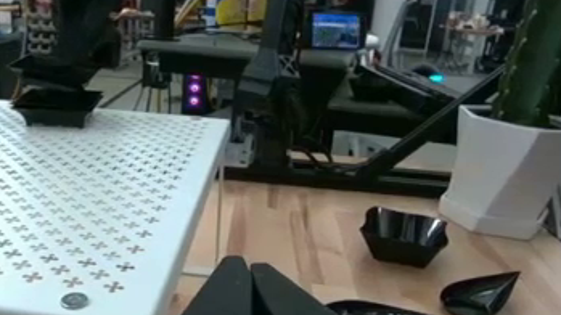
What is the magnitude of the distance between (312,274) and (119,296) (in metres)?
0.37

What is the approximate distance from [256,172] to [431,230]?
0.28 metres

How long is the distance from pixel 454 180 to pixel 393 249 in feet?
0.62

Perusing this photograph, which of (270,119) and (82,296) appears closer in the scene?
(82,296)

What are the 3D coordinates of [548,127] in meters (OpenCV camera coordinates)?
(0.320, -0.034, 0.681)

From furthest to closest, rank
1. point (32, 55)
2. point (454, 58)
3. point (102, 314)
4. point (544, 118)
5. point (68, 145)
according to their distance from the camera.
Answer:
point (454, 58)
point (544, 118)
point (32, 55)
point (68, 145)
point (102, 314)

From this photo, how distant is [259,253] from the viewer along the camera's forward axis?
1.829 feet

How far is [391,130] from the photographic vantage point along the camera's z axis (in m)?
1.05

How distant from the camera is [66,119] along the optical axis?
0.38m

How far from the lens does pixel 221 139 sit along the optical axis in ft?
1.31

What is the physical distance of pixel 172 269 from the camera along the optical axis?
0.21 m

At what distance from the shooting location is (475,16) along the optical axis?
3.88 meters

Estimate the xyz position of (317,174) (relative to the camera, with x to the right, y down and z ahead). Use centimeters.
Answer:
(5.1, 2.5, 77.2)

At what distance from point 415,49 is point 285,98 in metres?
3.43

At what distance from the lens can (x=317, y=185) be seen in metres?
0.77

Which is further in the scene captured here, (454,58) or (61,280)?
(454,58)

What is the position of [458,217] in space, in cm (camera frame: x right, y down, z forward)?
(22.8, 7.9, 70.8)

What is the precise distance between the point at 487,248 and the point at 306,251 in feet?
0.72

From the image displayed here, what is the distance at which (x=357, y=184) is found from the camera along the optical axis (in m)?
0.78

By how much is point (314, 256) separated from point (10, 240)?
0.40 meters

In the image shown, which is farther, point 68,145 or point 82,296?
point 68,145

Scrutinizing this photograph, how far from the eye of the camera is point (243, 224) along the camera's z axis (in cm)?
61.7

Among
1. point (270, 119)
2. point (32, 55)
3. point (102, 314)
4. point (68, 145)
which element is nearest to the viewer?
point (102, 314)
